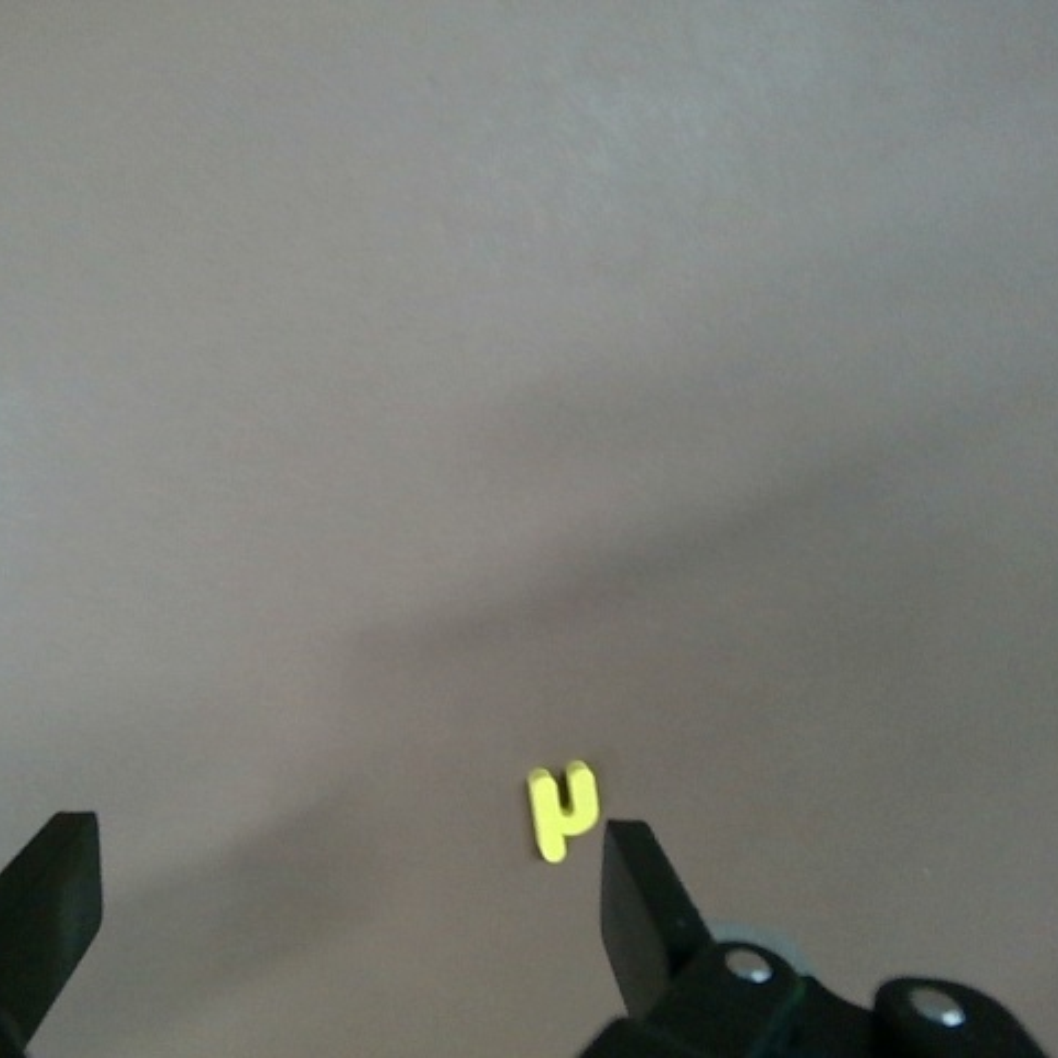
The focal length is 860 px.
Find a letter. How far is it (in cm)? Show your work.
Pixel: (560, 810)
Opposite edges: (532, 817), (600, 806)
Size in pixels = sqrt((600 - 532)^2 + (817 - 806)^2) = 69 px
Physical size ≈ 2.5 cm
Distance from the camera = focal length * physical size / size in pixels = 860 * 2.5 / 69 = 31.2 cm
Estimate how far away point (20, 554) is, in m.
0.29
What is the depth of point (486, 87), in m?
0.29
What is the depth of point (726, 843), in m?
0.33
